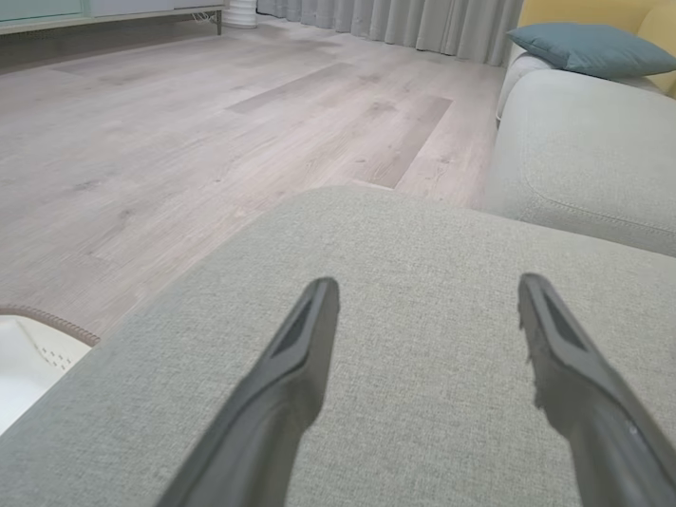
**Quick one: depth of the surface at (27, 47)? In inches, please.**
86.0 in

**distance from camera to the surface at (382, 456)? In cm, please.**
22.3 cm

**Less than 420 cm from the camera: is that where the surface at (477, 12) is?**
yep

